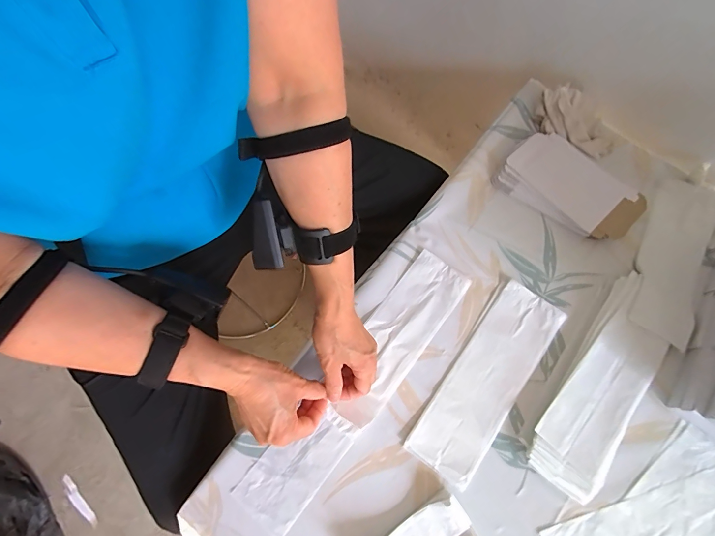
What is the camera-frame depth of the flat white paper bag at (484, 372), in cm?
45.5
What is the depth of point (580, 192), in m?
0.529
